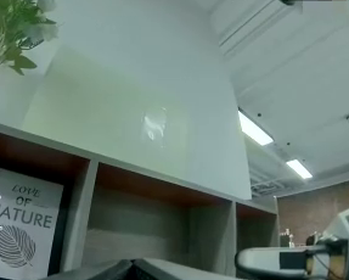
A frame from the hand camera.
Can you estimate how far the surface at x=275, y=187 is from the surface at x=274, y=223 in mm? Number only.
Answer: 4920
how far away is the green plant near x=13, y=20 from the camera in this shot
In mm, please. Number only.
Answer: 209
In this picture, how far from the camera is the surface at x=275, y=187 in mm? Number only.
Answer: 4709
